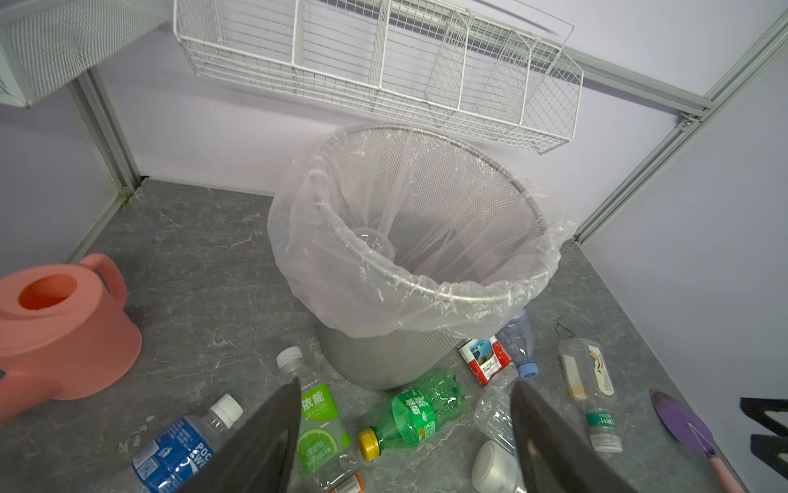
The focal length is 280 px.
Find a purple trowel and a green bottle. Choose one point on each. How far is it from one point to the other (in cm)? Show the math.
Purple trowel: pixel (682, 422), depth: about 51.1 cm
Green bottle: pixel (431, 403), depth: about 37.0 cm
Difference in the image plane: about 49.6 cm
Depth difference = 51.1 - 37.0 = 14.1 cm
Total distance = sqrt(difference in the image plane^2 + depth difference^2) = sqrt(49.6^2 + 14.1^2) = 51.6 cm
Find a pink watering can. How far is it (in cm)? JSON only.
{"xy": [69, 336], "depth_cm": 26.5}
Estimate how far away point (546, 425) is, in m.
0.073
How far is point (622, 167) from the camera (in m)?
0.726
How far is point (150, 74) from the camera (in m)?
0.454
